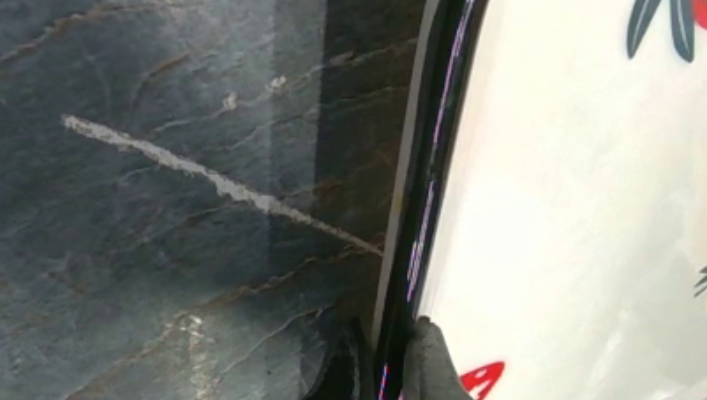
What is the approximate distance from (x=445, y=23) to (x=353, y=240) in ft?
0.15

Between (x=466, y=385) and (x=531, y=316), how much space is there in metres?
0.02

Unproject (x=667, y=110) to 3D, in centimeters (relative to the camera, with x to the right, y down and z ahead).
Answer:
(6.7, -1.9, 15.9)

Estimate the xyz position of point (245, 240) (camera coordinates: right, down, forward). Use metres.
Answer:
(-0.017, 0.007, 0.123)

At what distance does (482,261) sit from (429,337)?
2.9 centimetres

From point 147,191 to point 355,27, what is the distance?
0.04 metres

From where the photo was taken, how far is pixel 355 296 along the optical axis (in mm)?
147

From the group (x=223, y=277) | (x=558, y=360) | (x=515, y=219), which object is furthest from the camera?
(x=558, y=360)

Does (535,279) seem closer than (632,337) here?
Yes

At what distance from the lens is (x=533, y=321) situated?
18.4cm

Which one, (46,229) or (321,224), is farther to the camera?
(321,224)

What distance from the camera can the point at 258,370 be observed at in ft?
0.47

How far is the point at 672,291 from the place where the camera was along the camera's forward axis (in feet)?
0.72

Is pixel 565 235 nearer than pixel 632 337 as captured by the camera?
Yes

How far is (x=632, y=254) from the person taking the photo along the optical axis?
0.19m

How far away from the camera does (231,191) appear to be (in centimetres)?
11.5

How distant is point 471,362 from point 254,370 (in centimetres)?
6.0

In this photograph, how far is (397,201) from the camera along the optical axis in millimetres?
124

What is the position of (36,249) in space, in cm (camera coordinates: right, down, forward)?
(-4.2, 0.7, 10.4)

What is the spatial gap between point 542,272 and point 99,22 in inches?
4.50

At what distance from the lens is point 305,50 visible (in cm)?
10.8

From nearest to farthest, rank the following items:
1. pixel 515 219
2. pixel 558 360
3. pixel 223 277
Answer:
pixel 223 277 → pixel 515 219 → pixel 558 360

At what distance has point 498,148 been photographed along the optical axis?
0.14 metres
